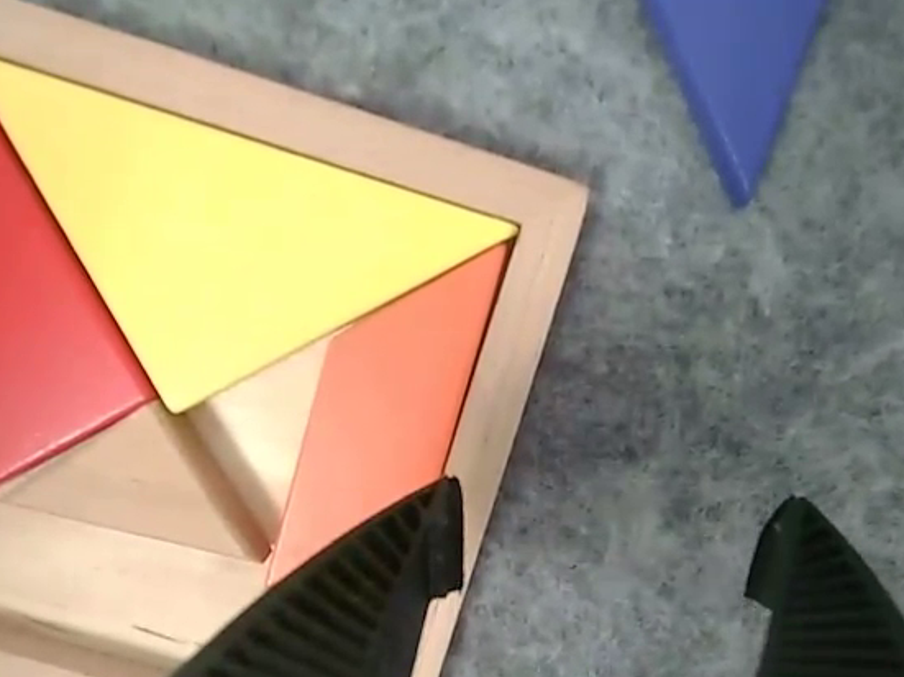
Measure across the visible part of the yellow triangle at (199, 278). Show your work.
True size: about 4.9 cm
Edges: (161, 397), (244, 138)
Apparent size = sqrt((244 - 161)^2 + (397 - 138)^2) = 272 px
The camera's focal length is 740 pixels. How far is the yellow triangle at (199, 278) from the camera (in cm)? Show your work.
Depth = focal length * true size / apparent size = 740 * 4.9 / 272 = 13.3 cm
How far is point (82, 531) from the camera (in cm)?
14.4
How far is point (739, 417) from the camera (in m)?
0.144
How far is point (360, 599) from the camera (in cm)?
9.7
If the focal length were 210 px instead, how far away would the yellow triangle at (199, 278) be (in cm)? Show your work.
Depth = focal length * true size / apparent size = 210 * 4.9 / 272 = 3.8 cm
